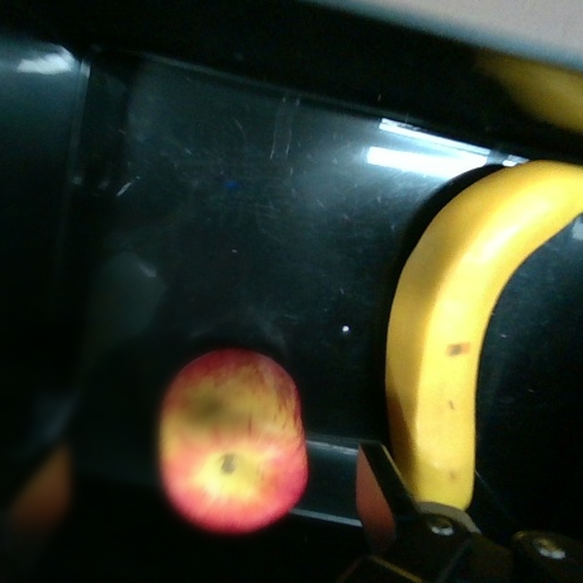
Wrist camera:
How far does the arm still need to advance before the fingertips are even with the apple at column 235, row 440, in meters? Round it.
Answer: 0.03 m.
